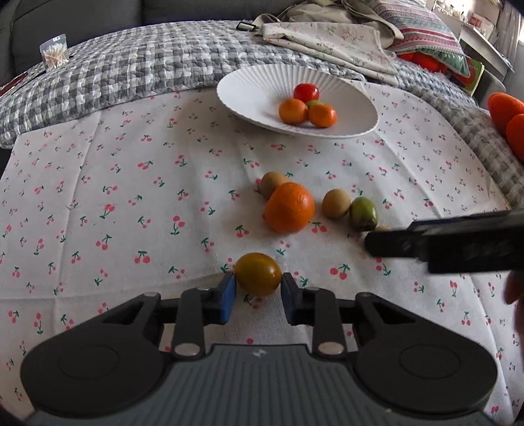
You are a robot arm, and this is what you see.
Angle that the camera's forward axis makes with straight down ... 37 degrees
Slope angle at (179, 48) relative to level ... 12 degrees
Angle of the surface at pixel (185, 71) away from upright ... 53 degrees
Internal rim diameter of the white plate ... 20 cm
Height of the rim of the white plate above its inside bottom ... 3 cm
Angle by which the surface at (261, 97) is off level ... 22 degrees
